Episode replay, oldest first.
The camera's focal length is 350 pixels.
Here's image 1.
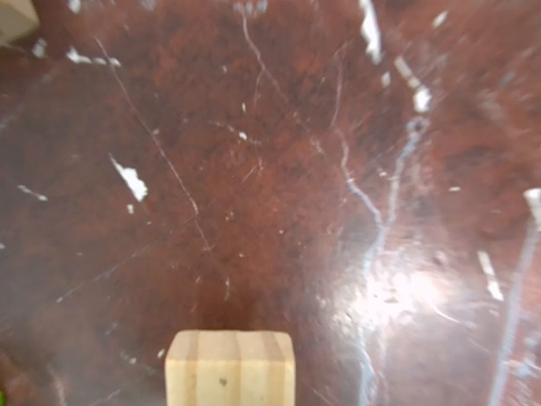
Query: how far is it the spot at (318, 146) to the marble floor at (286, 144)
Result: 0.9 centimetres.
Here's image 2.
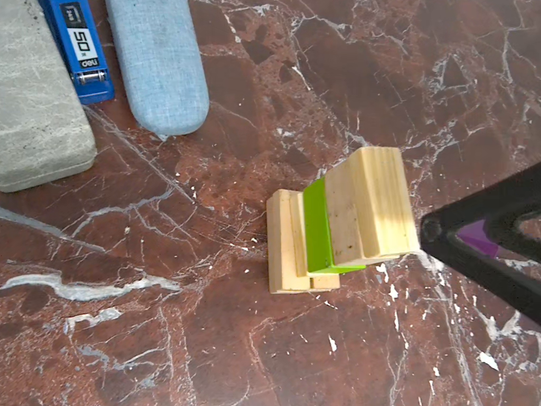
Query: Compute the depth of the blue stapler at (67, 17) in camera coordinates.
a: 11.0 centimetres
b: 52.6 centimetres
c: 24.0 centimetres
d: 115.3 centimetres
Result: c
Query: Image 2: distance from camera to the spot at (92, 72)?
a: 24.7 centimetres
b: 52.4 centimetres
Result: a
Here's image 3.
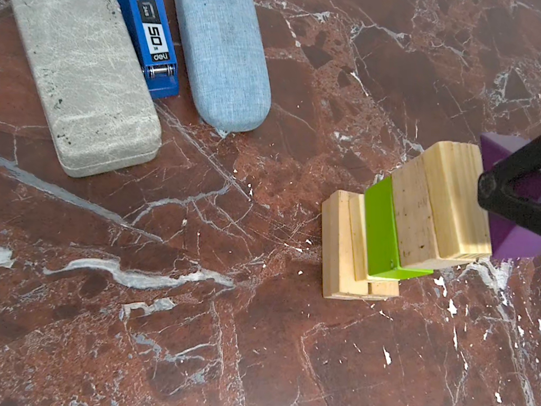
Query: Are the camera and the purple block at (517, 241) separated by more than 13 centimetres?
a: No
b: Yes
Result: b
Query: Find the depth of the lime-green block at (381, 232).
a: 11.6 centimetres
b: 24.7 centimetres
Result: b
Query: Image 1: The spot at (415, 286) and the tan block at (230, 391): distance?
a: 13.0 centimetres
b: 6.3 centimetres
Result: b
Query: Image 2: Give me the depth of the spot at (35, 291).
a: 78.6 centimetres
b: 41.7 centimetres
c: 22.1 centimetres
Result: c
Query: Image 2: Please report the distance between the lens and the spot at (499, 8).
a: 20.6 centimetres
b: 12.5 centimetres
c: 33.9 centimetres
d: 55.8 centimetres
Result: d
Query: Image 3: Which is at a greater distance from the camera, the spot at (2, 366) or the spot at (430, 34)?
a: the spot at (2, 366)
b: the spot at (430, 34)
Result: b
